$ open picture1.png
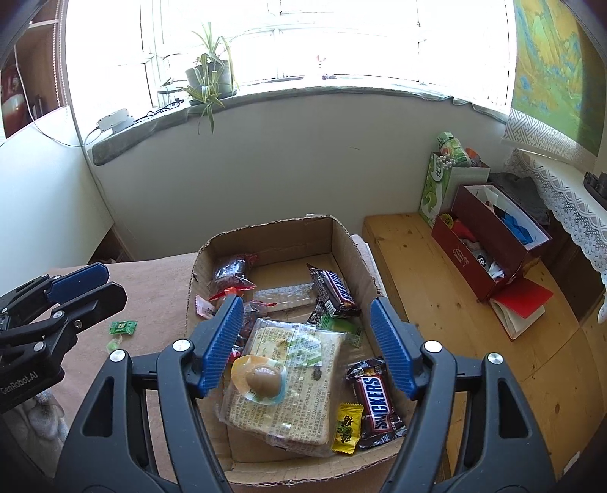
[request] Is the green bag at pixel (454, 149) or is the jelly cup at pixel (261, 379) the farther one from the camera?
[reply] green bag
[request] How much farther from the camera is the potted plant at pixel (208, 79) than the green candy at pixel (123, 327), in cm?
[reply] 14.5
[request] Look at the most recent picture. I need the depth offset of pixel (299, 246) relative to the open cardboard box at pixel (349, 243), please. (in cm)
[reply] 5.6
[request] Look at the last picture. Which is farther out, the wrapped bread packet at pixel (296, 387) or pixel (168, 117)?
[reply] pixel (168, 117)
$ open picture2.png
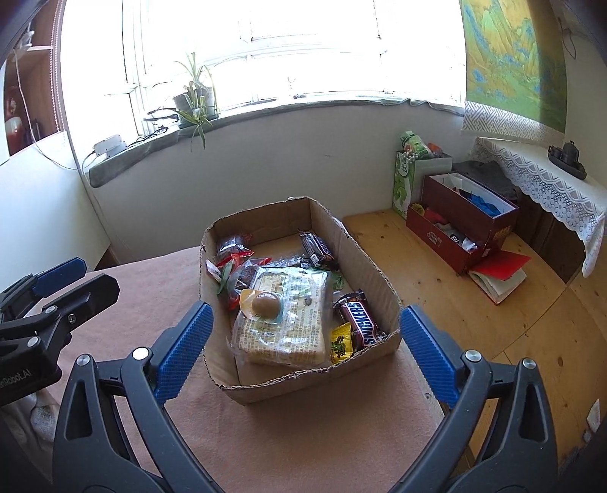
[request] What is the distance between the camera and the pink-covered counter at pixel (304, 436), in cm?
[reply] 14.7
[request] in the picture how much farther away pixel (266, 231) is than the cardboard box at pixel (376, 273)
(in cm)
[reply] 14.9
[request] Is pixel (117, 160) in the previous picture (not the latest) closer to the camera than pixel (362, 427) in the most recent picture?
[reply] No.
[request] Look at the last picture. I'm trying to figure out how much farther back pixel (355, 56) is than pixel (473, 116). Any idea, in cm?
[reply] 45.4
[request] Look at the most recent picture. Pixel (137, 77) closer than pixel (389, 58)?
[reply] Yes.
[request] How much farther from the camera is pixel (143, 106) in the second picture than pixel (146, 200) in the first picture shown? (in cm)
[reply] 35.3
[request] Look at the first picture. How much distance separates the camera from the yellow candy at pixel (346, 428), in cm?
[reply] 13.9
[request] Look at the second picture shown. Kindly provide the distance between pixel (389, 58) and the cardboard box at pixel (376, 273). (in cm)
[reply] 163.3
